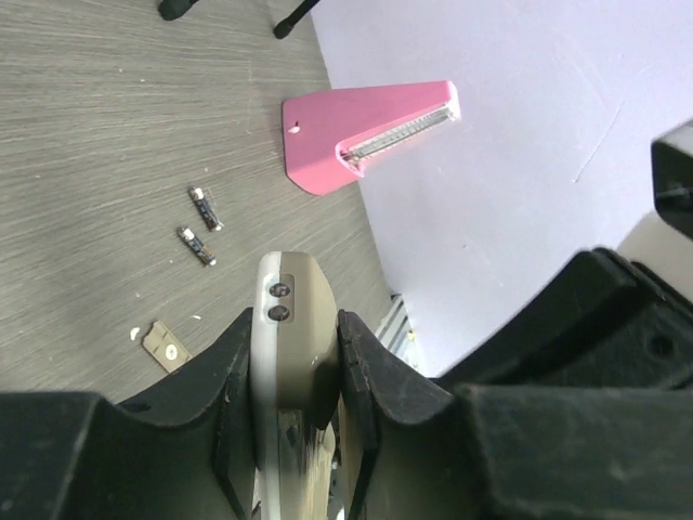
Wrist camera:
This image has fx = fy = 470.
Do you think the spot at pixel (148, 70) or the spot at pixel (518, 427) is closer to the camera?
The spot at pixel (518, 427).
I'd like the distance from the camera to the spot at pixel (417, 85). (in inches)
20.4 in.
Camera distance of the spot at pixel (259, 112), in inches?
20.7 in.
Estimate depth: the spot at pixel (615, 167). (in inches)
26.6 in.
The spot at pixel (460, 264) vs the spot at pixel (51, 112): how much deeper into the scene is the first, in inches?
19.6 in.
Calculate the distance from the spot at pixel (460, 264) to the spot at pixel (51, 112). (in inches)
24.9 in.
Now find how far the spot at pixel (417, 85) is from the spot at pixel (518, 427). (in inches)
20.9 in.
What's the straight distance from the spot at pixel (259, 112) over to the spot at pixel (615, 167), in inches?
19.5 in.
